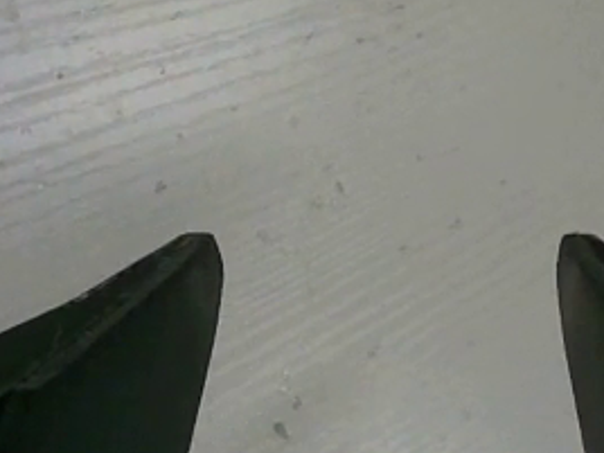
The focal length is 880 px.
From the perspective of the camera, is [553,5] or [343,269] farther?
[553,5]

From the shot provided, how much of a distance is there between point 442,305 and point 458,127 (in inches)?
1.89

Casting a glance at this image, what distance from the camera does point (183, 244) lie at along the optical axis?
0.145m

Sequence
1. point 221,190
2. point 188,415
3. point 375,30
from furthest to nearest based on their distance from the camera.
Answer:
point 375,30, point 221,190, point 188,415

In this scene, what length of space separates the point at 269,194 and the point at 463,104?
0.063 metres

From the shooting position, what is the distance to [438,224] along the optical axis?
0.747 ft

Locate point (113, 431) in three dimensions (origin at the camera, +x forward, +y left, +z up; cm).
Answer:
(10.8, 2.2, -2.4)

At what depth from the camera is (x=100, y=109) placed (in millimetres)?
193

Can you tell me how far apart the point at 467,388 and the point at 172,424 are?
4.48 inches

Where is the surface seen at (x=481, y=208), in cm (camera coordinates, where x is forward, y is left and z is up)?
(23.4, -4.9, 0.5)

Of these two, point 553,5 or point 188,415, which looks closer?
point 188,415

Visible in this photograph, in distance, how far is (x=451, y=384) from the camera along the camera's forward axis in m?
0.225

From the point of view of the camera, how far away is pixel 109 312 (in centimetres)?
11.1

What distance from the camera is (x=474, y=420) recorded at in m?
0.227

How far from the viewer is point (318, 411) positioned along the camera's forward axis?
0.208 meters

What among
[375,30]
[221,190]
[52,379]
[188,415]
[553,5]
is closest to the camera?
[52,379]

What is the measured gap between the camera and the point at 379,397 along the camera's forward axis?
0.707ft

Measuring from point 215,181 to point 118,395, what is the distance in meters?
0.098

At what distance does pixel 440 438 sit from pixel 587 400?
0.099 m

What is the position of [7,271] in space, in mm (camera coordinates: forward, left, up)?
(182, 57, -9)

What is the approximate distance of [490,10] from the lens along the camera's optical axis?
243 millimetres

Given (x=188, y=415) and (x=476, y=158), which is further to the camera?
(x=476, y=158)

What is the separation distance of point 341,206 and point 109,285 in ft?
0.329
